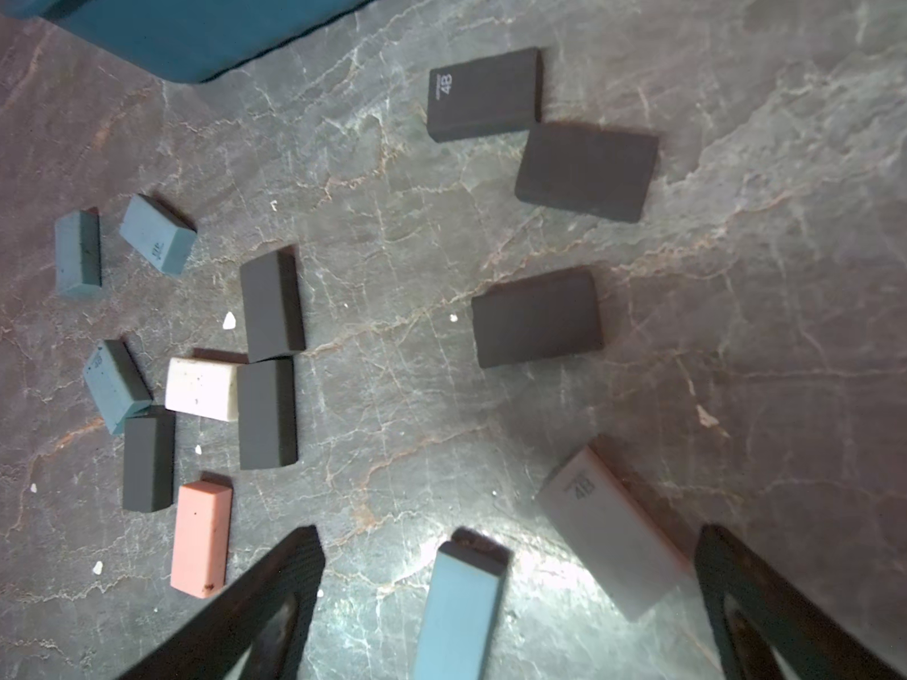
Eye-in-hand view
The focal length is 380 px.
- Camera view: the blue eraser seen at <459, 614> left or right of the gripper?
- Looks like left.
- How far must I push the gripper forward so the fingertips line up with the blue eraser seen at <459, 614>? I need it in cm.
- About 1.6 cm, forward only.
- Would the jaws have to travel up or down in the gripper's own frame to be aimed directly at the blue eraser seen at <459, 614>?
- The gripper should go down.
